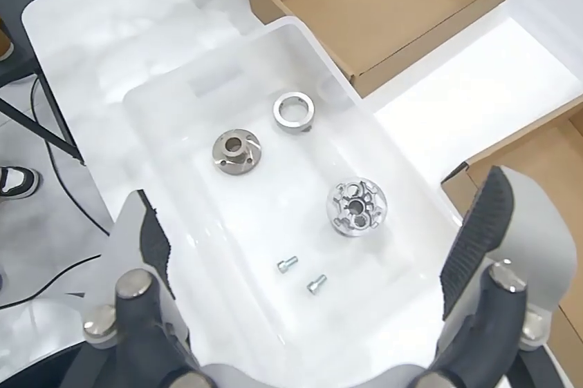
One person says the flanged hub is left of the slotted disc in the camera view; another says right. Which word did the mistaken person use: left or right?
right
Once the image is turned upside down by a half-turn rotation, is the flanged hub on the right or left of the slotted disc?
right
